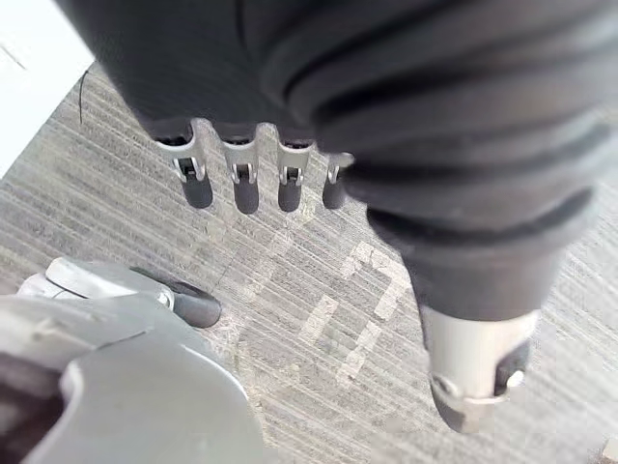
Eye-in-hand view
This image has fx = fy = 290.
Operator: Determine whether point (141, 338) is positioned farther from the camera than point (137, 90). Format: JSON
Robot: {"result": true}
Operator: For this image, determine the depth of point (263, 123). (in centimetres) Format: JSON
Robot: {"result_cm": 8.5}
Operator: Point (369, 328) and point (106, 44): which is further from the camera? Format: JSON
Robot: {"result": "point (369, 328)"}
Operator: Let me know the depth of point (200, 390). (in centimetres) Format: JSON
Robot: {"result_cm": 21.1}
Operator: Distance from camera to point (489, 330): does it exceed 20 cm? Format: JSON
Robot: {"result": false}
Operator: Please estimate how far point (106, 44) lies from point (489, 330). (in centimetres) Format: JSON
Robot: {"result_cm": 11.3}
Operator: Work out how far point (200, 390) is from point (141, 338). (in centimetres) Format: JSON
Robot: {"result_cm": 5.7}
